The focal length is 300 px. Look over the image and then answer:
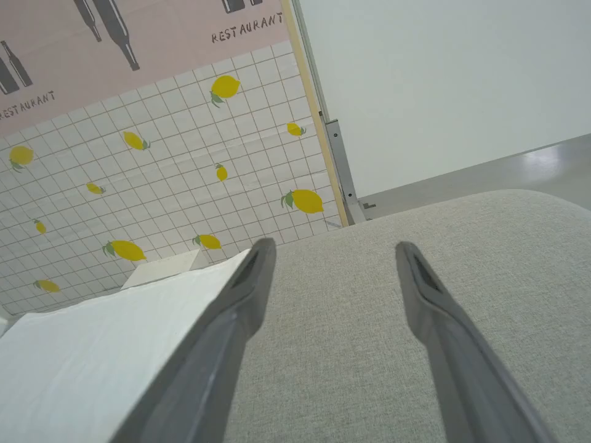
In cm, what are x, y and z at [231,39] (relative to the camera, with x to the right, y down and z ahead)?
(-14.9, -42.9, 72.0)

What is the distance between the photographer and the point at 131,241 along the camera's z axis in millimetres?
1003

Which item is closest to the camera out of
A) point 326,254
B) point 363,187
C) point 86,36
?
point 326,254

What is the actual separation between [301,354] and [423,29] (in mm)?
976

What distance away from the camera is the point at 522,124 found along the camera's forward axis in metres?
0.963

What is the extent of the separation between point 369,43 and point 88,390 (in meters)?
0.984

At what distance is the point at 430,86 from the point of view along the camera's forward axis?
0.919m

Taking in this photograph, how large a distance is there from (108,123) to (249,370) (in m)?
0.823

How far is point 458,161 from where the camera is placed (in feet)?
3.397

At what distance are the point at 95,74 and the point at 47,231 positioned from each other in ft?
1.733

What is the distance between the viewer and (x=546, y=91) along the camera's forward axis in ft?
2.975

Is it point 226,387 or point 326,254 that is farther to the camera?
point 326,254

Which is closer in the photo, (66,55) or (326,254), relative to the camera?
(326,254)

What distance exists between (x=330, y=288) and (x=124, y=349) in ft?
0.735

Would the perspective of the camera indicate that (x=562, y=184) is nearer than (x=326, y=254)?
No

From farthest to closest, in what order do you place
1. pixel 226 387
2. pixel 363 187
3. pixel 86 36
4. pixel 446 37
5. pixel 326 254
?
pixel 363 187, pixel 446 37, pixel 86 36, pixel 326 254, pixel 226 387

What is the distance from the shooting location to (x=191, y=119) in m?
0.813

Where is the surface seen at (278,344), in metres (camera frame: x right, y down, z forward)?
(-0.013, 0.106, 0.260)

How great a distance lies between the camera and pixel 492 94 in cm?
92.0

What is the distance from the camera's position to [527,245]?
0.284 metres

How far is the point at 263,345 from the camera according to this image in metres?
0.265

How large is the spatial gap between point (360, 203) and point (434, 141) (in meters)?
0.343

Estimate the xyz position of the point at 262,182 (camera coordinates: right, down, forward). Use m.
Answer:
(-0.092, -0.112, 0.892)
